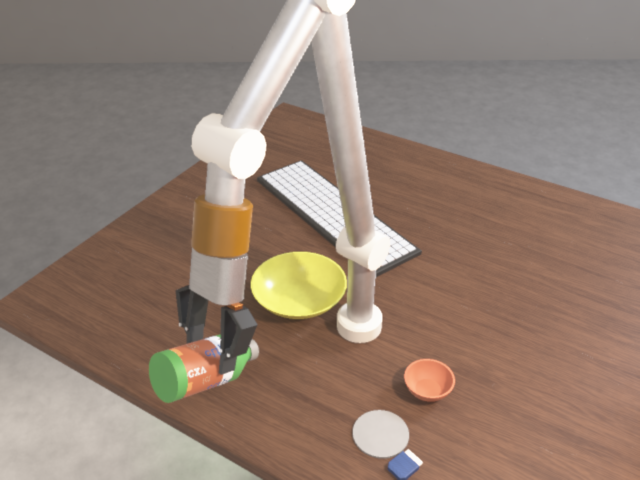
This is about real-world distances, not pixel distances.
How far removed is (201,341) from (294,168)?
2.666 feet

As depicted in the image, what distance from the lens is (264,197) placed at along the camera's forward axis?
161.6 cm

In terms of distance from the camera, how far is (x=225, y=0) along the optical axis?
3841 millimetres

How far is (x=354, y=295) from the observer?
1209 millimetres

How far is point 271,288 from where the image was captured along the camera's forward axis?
4.448 ft

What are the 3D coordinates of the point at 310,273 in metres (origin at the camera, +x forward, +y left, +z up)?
(1.384, 0.019, -0.066)

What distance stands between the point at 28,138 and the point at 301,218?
2330 millimetres

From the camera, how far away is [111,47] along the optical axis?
3999 millimetres

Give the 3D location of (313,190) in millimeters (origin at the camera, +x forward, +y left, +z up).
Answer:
(1608, 15, 114)

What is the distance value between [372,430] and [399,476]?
0.304 ft

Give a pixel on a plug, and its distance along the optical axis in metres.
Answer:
(404, 465), 1.048 metres

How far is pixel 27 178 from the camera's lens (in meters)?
3.106

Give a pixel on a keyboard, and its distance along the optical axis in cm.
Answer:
(326, 209), 154.9 cm

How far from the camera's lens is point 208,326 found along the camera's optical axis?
1.291 m

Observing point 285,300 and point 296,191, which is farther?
point 296,191

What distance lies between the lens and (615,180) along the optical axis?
3088 millimetres

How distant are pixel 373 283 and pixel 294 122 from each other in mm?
810

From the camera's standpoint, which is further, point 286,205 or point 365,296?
point 286,205

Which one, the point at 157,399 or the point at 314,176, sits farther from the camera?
the point at 314,176
